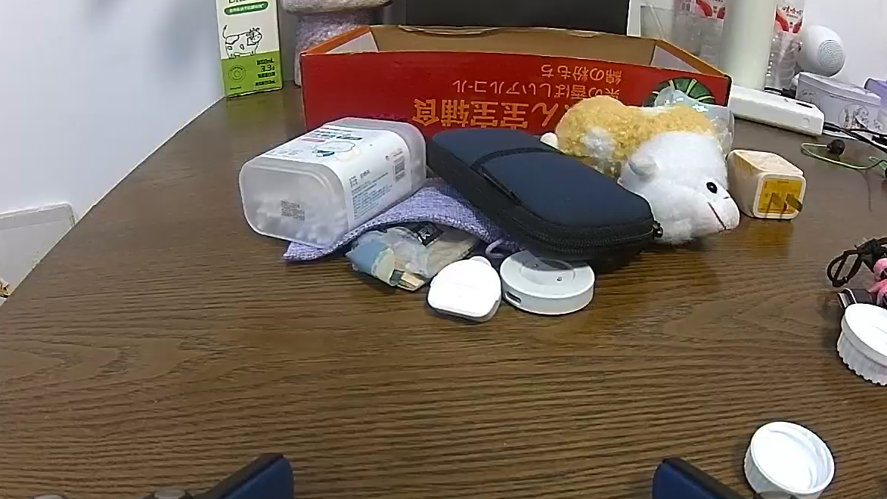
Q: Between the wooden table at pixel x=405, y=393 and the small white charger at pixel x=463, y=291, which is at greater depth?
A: small white charger
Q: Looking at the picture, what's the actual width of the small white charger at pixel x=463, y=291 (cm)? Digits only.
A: 2.8
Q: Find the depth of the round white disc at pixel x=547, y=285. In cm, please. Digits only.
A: 23.3
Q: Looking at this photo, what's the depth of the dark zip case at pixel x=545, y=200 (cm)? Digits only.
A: 23.7
